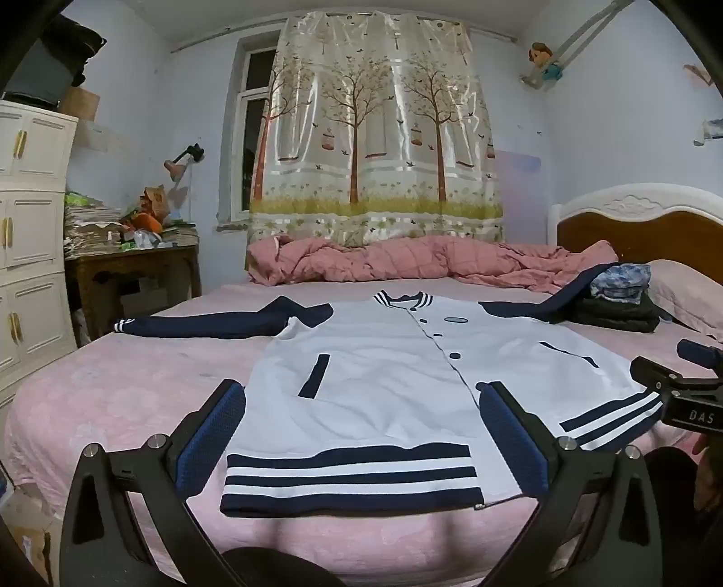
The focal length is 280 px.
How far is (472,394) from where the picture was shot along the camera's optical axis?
29.0 cm

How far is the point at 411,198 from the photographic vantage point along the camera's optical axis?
1.413m

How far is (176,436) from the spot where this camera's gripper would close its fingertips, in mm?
87

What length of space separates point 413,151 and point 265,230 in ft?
3.047

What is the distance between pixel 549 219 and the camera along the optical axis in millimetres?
1525

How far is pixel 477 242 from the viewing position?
1256 millimetres

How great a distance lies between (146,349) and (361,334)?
0.443 metres

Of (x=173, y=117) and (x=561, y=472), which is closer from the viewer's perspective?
(x=561, y=472)

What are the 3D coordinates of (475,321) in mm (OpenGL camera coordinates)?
(280, -48, -631)

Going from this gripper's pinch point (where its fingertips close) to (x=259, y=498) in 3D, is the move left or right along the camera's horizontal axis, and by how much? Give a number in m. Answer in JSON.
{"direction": "left", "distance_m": 0.072}

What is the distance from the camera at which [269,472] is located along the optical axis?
0.182 meters

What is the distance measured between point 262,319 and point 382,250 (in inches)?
31.73

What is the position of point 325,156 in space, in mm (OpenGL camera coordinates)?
(-199, 849, -1458)

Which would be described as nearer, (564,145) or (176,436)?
(176,436)

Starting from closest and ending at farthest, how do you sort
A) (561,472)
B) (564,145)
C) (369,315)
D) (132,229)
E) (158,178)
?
(561,472), (369,315), (132,229), (564,145), (158,178)

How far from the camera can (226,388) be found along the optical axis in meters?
0.096

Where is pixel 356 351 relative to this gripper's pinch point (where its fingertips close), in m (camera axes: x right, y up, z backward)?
(-0.005, -0.049, -0.325)

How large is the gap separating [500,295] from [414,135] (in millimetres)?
1045

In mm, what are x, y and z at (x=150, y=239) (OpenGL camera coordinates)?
(-1144, 342, -1179)

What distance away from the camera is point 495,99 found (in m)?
1.389

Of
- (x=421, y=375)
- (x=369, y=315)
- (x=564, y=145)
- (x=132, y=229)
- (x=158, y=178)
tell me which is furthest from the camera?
(x=158, y=178)

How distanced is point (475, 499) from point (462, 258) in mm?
1182

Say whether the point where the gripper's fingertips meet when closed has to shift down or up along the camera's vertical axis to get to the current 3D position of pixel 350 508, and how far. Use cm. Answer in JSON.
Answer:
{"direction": "down", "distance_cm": 10.5}

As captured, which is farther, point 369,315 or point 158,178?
point 158,178

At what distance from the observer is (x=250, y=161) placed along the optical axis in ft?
5.414

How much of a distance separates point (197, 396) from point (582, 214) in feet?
6.215

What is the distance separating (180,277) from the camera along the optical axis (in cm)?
150.1
